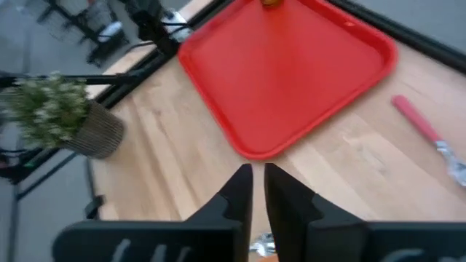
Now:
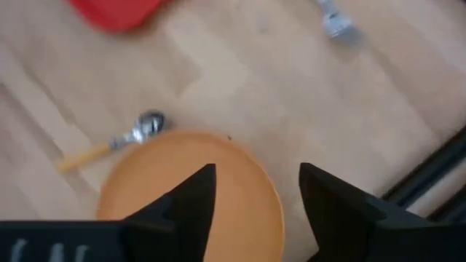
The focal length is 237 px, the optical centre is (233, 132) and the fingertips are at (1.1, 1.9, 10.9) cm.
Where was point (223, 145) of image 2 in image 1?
out of view
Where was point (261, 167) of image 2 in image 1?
out of view
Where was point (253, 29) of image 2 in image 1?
[373, 170]
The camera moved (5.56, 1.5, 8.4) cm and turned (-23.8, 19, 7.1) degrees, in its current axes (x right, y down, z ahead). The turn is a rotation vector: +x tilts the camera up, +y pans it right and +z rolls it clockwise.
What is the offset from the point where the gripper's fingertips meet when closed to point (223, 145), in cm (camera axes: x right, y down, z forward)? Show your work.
Same point in image 1: out of view, so can't triangulate
Depth ≈ 31.6 cm
Right of the camera = (x - centre x) · depth / focal length = (223 - 233) · 31.6 / 237 = -1.3 cm
Down from the camera = (y - centre y) · depth / focal length = (145 - 132) · 31.6 / 237 = 1.7 cm
Offset = (right, down, depth) - fingertips = (-1.3, 1.7, 31.6) - (1.1, 1.9, 10.9) = (-2.4, -0.2, 20.7) cm
Between the fingers? no
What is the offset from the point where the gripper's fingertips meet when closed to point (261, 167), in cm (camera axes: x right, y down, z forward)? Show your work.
Same point in image 1: out of view, so can't triangulate
Depth ≈ 29.9 cm
Right of the camera = (x - centre x) · depth / focal length = (261 - 233) · 29.9 / 237 = 3.5 cm
Down from the camera = (y - centre y) · depth / focal length = (167 - 132) · 29.9 / 237 = 4.4 cm
Offset = (right, down, depth) - fingertips = (3.5, 4.4, 29.9) - (1.1, 1.9, 10.9) = (2.4, 2.5, 19.0) cm
Between the fingers? no
